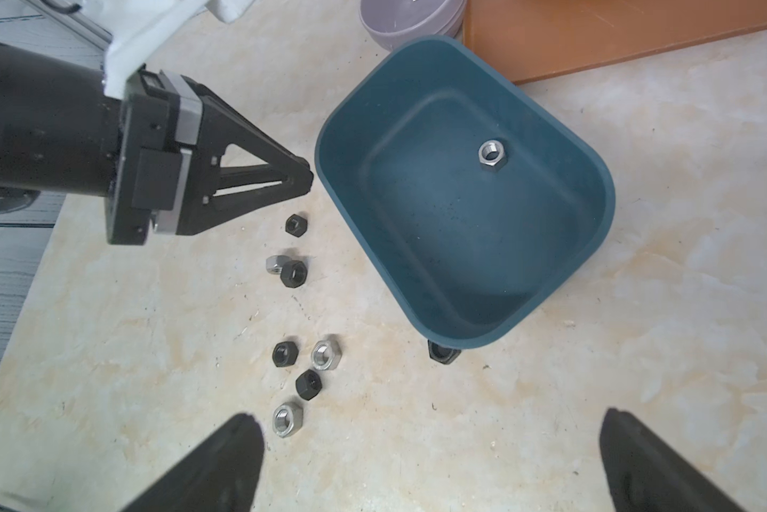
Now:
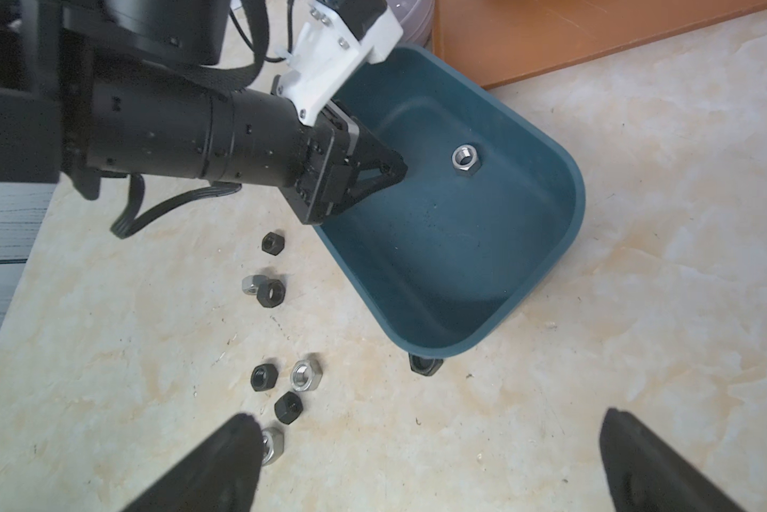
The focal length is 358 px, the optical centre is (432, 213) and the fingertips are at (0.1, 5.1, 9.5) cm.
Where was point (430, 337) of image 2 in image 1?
[450, 327]
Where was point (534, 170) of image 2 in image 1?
[561, 170]
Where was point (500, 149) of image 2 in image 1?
[527, 147]
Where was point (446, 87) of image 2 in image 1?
[475, 80]
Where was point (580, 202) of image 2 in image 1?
[610, 205]
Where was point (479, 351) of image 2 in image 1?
[497, 343]
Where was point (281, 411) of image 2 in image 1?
[302, 387]
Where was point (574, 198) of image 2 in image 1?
[603, 200]
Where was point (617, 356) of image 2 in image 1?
[634, 358]
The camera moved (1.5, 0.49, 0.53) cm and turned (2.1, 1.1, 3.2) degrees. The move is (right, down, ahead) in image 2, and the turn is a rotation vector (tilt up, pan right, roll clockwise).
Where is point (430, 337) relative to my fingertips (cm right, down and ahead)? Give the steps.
Match in image 1: (450, 327)
Lens distortion: small
Corrected for the turn = (450, 327) rotated by (-2.1, -1.1, -3.2) degrees = (450, 340)
Disparity in x = 450 − 430 = 20 px
Pixels from centre = 450 − 432 = 18 px
Depth = (focal length × move right − pixels from centre × move ahead) ÷ disparity = (358 × 1.5 − 18 × 0.53) ÷ 20 = (537 − 9.54) ÷ 20 = 527.46 ÷ 20 = 26.4 cm
Right of the camera ≈ -0.1 cm
Down from the camera ≈ 8.5 cm
Offset = (right, down, depth) − fingertips = (-0.1, 8.5, 26.4) − (0.1, 5.1, 9.5) = (-0.2, 3.4, 16.9) cm
Would closing now pinch that exact spot? no
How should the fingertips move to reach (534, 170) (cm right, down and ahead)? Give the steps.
Match in image 1: (561, 170)
Lens distortion: small
Corrected for the turn = (561, 170) rotated by (-2.1, -1.1, -3.2) degrees = (551, 177)
Disparity in x = 551 − 534 = 17 px
Pixels from centre = 551 − 432 = 119 px
Depth = (focal length × move right − pixels from centre × move ahead) ÷ disparity = (358 × 1.5 − 119 × 0.53) ÷ 17 = (537 − 63.07) ÷ 17 = 473.93 ÷ 17 = 27.9 cm
Right of the camera ≈ 7.9 cm
Down from the camera ≈ -3.2 cm
Offset = (right, down, depth) − fingertips = (7.9, -3.2, 27.9) − (0.1, 5.1, 9.5) = (7.8, -8.3, 18.4) cm
Would closing now pinch that exact spot? no
